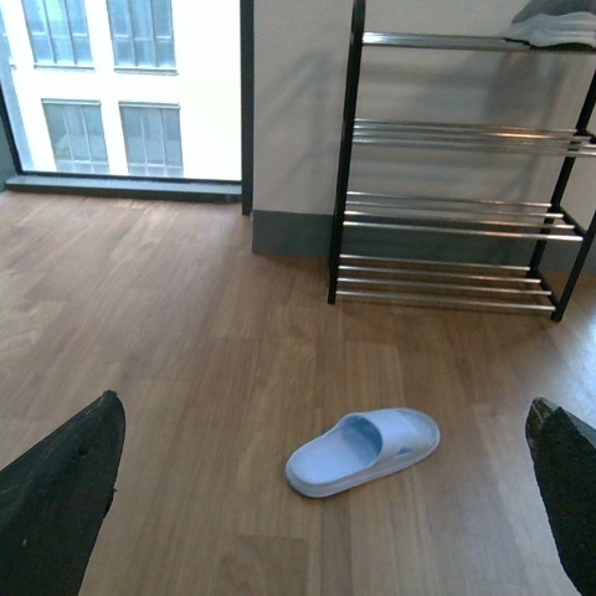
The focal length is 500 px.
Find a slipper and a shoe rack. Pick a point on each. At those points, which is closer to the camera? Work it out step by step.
Slipper: at (369, 446), depth ≈ 71.5 cm
Shoe rack: at (360, 276), depth ≈ 121.1 cm
Compare the depths: 71.5 < 121.1
Answer: slipper
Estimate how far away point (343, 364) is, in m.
0.90
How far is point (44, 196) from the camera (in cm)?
160.6
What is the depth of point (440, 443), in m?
0.75
